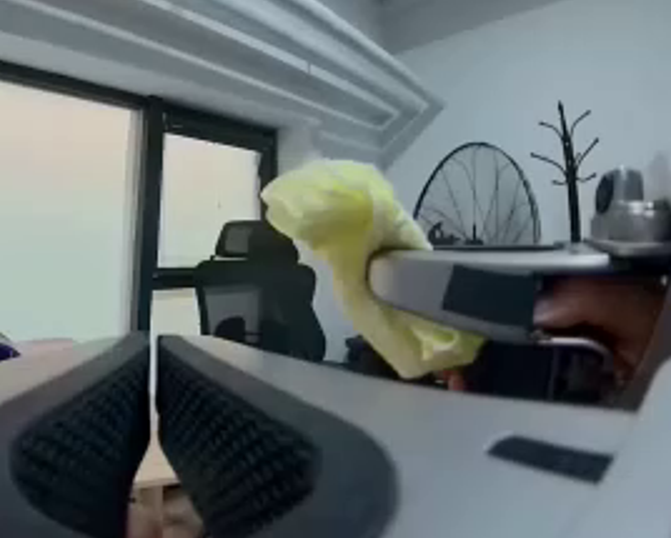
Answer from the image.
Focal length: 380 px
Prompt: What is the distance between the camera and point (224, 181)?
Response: The z-distance from the camera to point (224, 181) is 2.067 metres.

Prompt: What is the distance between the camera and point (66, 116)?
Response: The z-distance from the camera to point (66, 116) is 1.246 metres.

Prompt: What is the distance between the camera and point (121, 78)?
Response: The z-distance from the camera to point (121, 78) is 1.292 metres.

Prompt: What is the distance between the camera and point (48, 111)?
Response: The z-distance from the camera to point (48, 111) is 1.172 metres.

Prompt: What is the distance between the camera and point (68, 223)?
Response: The z-distance from the camera to point (68, 223) is 1.335 metres.

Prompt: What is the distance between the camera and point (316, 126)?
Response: The z-distance from the camera to point (316, 126) is 2.290 metres.

